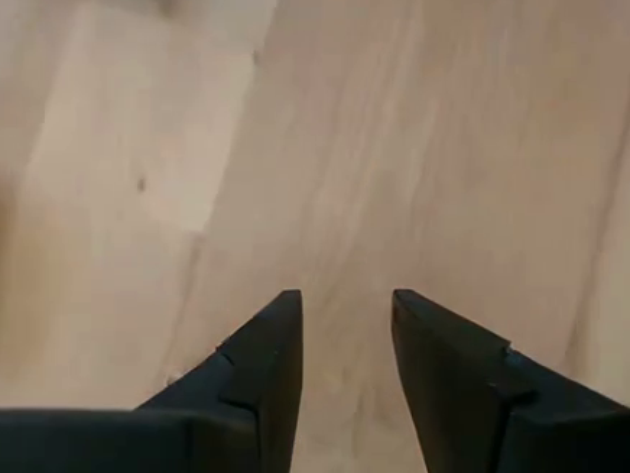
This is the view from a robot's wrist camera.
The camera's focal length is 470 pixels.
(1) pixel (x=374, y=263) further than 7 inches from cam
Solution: yes
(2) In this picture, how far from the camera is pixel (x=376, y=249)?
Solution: 9.2 inches
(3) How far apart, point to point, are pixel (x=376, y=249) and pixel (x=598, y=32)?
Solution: 6.4 inches
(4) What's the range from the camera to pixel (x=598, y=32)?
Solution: 9.7 inches
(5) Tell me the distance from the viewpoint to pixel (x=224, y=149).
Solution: 9.1 inches
